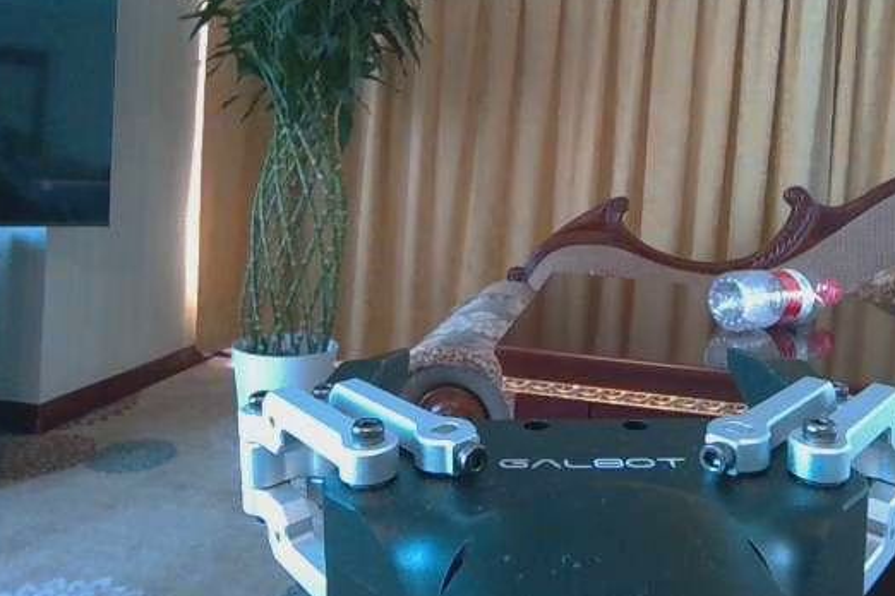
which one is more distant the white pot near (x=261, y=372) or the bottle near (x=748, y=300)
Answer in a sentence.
In terms of distance to the camera, between the white pot near (x=261, y=372) and the bottle near (x=748, y=300) the larger belongs to the white pot.
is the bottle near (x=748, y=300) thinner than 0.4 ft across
yes
